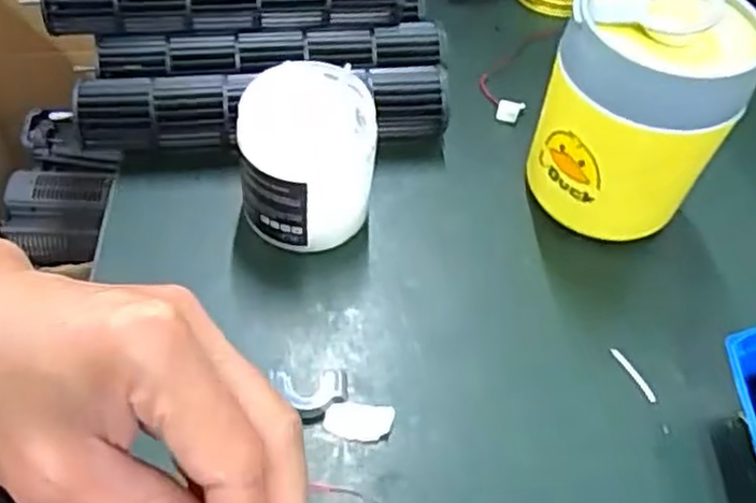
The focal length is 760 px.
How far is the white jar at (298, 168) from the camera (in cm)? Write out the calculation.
Edge pixels: (307, 61), (307, 253)
Actual size ≈ 10.8 cm
Apparent size = 253 - 61 = 192 px
Distance = focal length · actual size / apparent size = 760 · 10.8 / 192 = 42.8 cm
